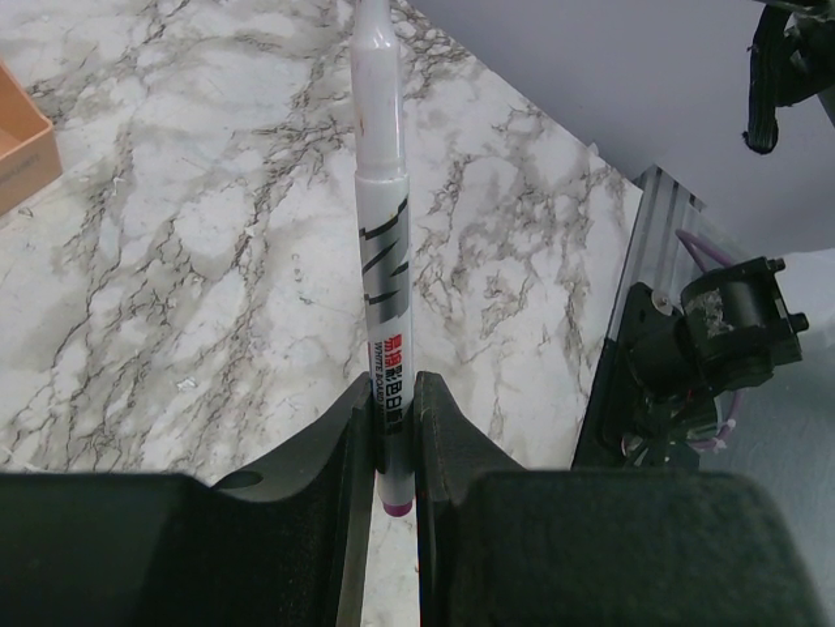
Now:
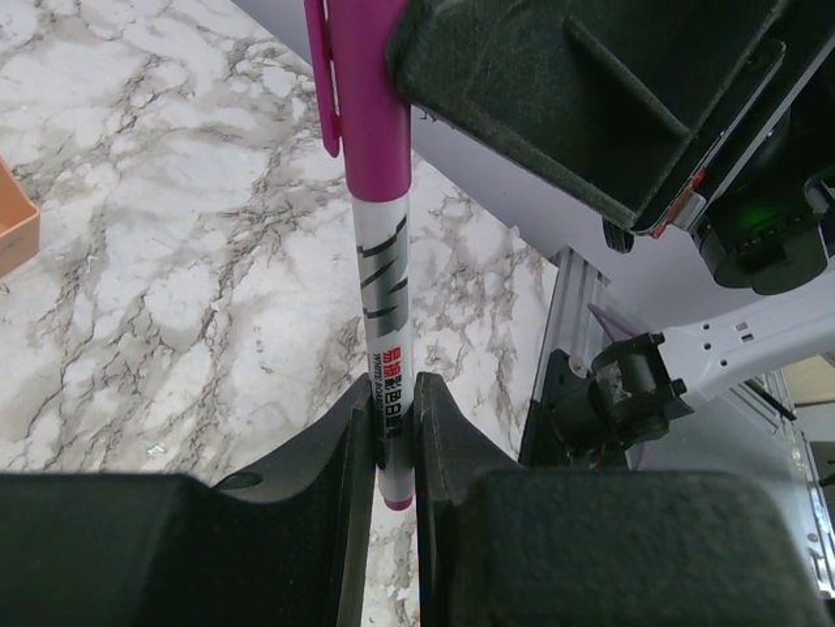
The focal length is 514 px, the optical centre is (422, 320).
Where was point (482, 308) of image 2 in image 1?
[551, 236]
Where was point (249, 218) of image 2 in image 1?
[288, 136]
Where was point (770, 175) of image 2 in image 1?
out of view
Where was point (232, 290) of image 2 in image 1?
[269, 214]
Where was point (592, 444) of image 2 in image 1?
[676, 390]
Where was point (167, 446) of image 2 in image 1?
[198, 380]
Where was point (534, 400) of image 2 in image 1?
[609, 339]
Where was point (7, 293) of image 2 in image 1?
[30, 217]
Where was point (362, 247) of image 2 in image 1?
moved
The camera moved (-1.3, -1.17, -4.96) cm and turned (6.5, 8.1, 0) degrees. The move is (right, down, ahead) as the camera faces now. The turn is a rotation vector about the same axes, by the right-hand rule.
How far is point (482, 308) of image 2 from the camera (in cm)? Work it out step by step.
Match in image 1: (551, 236)
Lens distortion: small
Without the rotation = (551, 236) rotated by (-6.5, -8.1, 0) degrees = (475, 296)
Disparity in y = 296 - 308 = -12 px
Pixels from centre = 296 - 320 = -24 px
Depth = (focal length * move down - pixels from centre * move ahead) / disparity = (514 * (-1.17) - (-24) * (-4.96)) / (-12) = (-601.38 - 119.04) / (-12) = -720.42 / (-12) = 60.0 cm
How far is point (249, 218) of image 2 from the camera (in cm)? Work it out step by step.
Match in image 1: (288, 136)
Lens distortion: small
Without the rotation = (288, 136) rotated by (-6.5, -8.1, 0) degrees = (213, 192)
Disparity in x = 213 - 249 = -36 px
Pixels from centre = 213 - 422 = -209 px
Depth = (focal length * move right - pixels from centre * move ahead) / disparity = (514 * (-1.3) - (-209) * (-4.96)) / (-36) = (-668.2 - 1036.64) / (-36) = -1704.84 / (-36) = 47.4 cm
